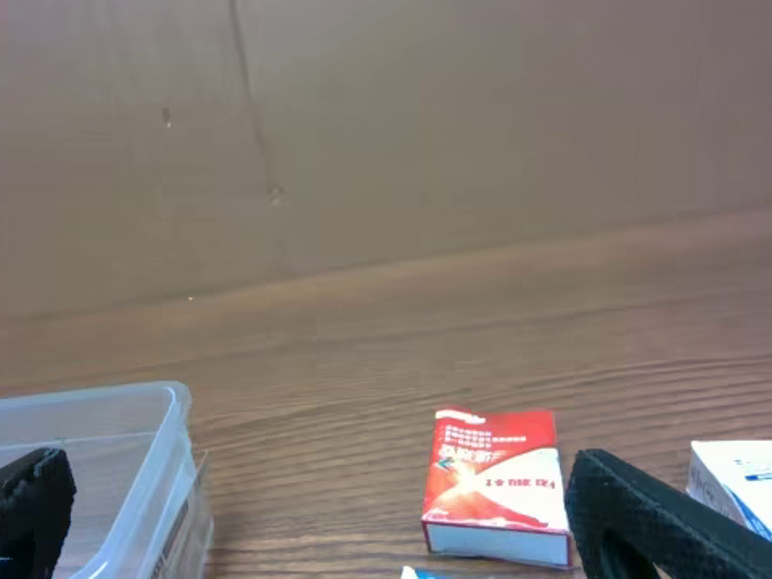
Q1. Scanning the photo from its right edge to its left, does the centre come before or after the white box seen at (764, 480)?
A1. after

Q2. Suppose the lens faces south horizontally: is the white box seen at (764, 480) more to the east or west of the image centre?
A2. west

